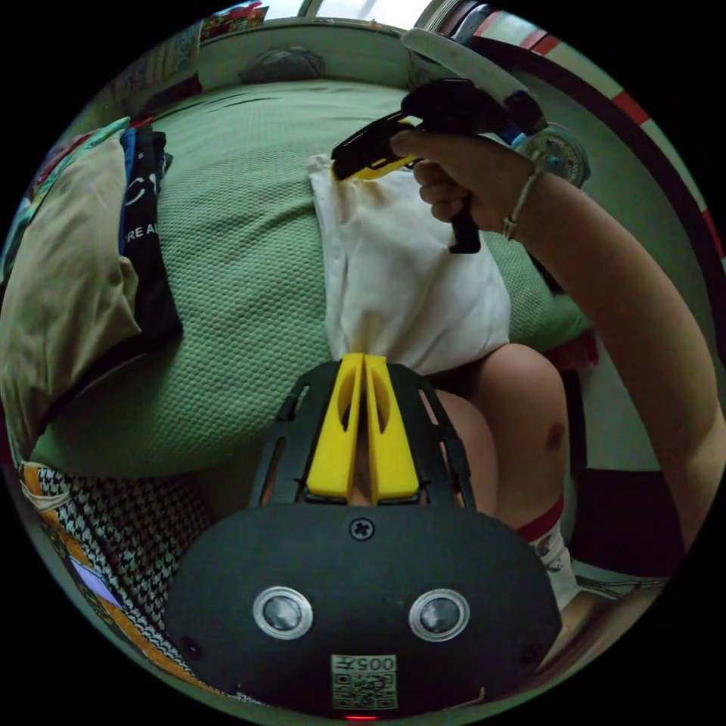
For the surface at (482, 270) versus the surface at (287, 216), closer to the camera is the surface at (287, 216).
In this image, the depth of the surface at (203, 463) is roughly 21.7 centimetres.
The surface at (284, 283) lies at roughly 23.0 centimetres from the camera.
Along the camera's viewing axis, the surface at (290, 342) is 23.2 centimetres out.
